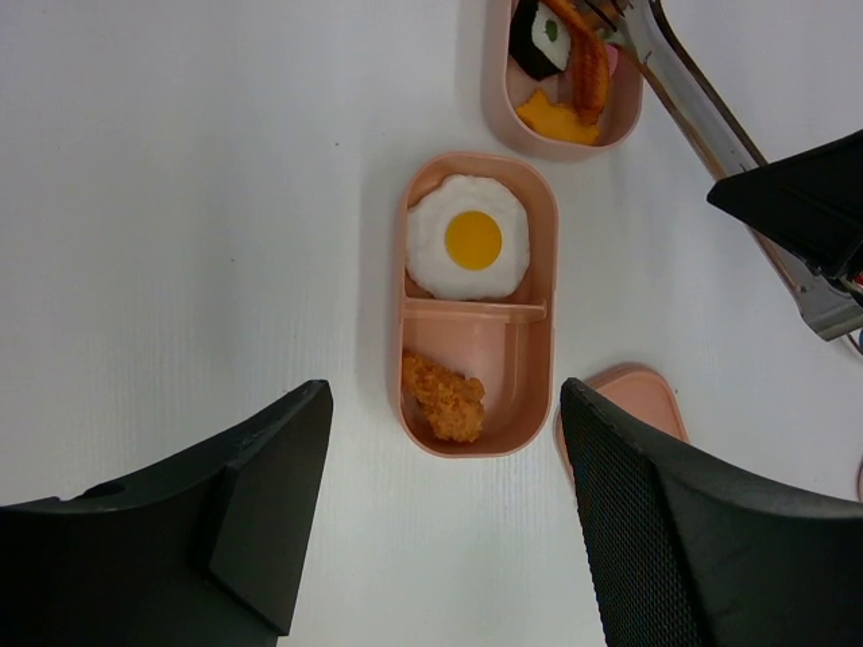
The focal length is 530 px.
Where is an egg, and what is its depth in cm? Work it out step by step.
Location: (468, 239)
Edge pixels: (467, 175), (467, 299)
Size in pixels = 299 - 175 = 124 px
Physical size ~ 8.4 cm
Depth = focal length * physical size / size in pixels = 530 * 8.4 / 124 = 35.9 cm
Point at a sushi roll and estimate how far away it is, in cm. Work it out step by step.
Location: (541, 43)
Edge pixels: (510, 40), (569, 40)
Size in pixels = 569 - 510 = 59 px
Physical size ~ 4.1 cm
Depth = focal length * physical size / size in pixels = 530 * 4.1 / 59 = 36.8 cm
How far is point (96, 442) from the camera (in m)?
0.311
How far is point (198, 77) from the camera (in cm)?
32.1
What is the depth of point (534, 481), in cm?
38.6
